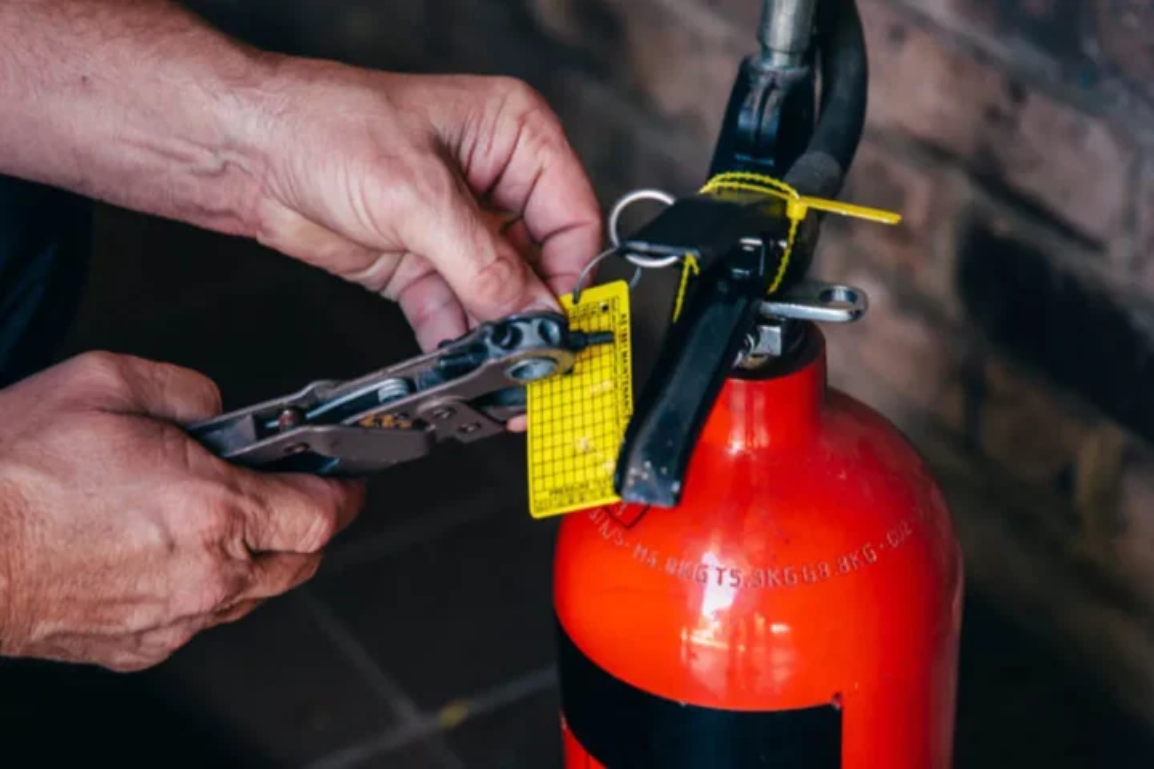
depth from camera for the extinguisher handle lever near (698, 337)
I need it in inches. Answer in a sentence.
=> The extinguisher handle lever near (698, 337) has a depth from the camera of 32.3 in.
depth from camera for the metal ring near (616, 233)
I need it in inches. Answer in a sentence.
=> The metal ring near (616, 233) has a depth from the camera of 34.9 in.
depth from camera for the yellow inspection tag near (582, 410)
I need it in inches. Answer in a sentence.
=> The yellow inspection tag near (582, 410) has a depth from the camera of 33.9 in.
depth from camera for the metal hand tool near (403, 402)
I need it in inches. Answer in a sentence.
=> The metal hand tool near (403, 402) has a depth from the camera of 34.2 in.
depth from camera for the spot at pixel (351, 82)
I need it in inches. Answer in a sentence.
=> The spot at pixel (351, 82) has a depth from the camera of 39.8 in.
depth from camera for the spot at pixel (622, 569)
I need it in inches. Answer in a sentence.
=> The spot at pixel (622, 569) has a depth from the camera of 35.0 in.
